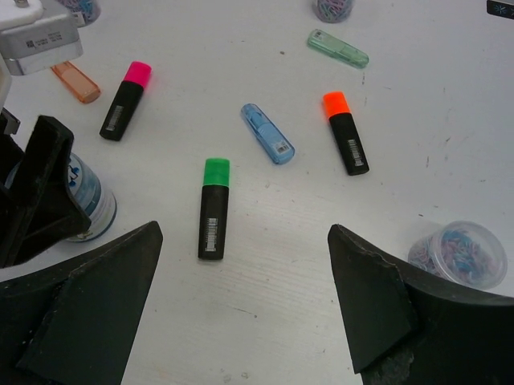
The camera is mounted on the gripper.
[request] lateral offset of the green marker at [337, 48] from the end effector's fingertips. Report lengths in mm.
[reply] 109 millimeters right
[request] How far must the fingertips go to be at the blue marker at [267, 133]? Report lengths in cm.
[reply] 21.7 centimeters
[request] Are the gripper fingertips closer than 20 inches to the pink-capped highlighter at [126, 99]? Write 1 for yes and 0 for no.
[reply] 1
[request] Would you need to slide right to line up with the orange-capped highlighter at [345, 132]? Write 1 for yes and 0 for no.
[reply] 1
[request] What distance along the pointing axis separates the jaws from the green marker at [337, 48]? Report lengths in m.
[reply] 0.327 meters
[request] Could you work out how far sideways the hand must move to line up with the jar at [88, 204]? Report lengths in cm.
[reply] 13.8 centimeters left
